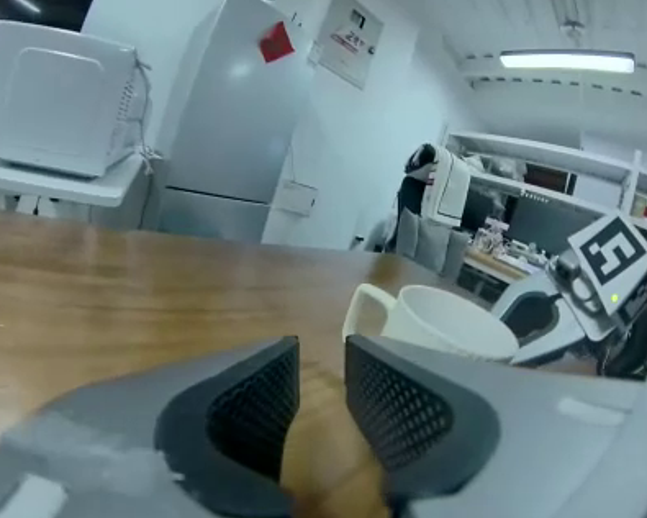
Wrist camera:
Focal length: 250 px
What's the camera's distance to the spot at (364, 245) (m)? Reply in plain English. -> From the viewpoint of this photo, the spot at (364, 245) is 2.35 metres away.
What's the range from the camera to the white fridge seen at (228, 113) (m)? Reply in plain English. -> The camera is separated from the white fridge seen at (228, 113) by 0.83 metres.
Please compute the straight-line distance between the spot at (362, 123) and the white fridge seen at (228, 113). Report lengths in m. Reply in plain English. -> A straight line from the spot at (362, 123) to the white fridge seen at (228, 113) would be 1.17 metres long.
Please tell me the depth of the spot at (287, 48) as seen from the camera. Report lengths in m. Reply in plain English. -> Relative to the camera, the spot at (287, 48) sits at a depth of 0.82 metres.
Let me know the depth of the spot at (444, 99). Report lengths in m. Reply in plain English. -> The spot at (444, 99) lies at roughly 2.23 metres from the camera.
